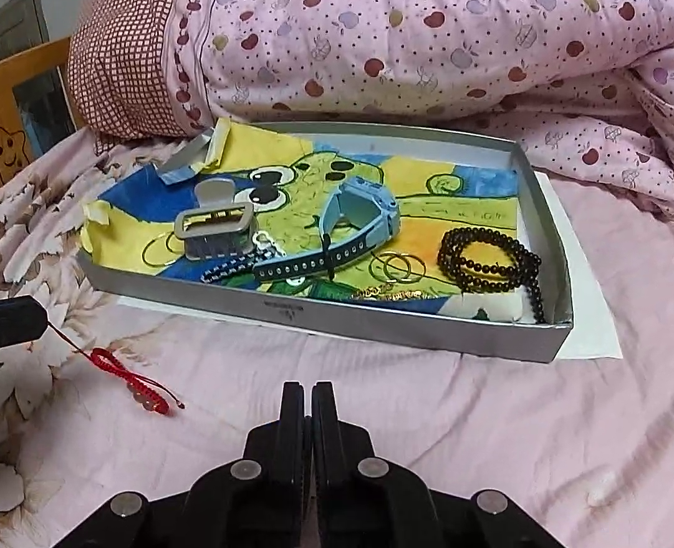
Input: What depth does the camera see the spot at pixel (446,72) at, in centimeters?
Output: 31.0
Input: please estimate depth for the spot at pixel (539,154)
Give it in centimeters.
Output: 36.5
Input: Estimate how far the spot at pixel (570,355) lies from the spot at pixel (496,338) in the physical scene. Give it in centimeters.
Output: 6.0
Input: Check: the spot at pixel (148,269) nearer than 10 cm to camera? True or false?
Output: False
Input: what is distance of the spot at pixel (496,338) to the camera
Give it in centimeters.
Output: 19.2
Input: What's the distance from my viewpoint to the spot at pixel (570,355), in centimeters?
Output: 20.0
